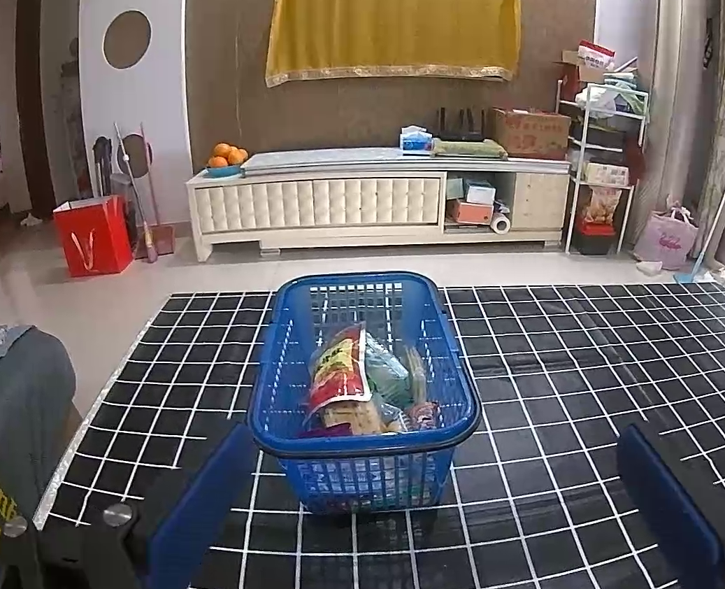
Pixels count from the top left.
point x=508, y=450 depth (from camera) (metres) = 0.42
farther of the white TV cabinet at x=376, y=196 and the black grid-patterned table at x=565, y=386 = white TV cabinet
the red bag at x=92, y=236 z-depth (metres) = 1.78
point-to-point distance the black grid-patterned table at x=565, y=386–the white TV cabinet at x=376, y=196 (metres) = 1.43
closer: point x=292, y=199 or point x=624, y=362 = point x=624, y=362
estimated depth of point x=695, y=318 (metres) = 0.60
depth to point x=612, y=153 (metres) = 1.64
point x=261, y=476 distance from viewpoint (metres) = 0.41
